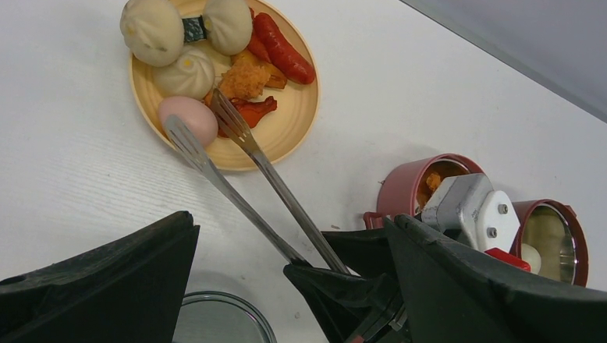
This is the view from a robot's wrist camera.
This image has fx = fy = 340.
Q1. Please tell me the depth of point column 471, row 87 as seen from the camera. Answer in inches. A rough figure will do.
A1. 22 in

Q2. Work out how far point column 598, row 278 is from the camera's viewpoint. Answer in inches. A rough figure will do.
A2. 24 in

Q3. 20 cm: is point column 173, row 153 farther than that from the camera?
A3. Yes

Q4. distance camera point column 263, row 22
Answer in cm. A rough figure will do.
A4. 38 cm

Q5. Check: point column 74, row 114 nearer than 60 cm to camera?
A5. Yes

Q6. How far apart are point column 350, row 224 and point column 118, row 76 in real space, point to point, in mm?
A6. 302 mm

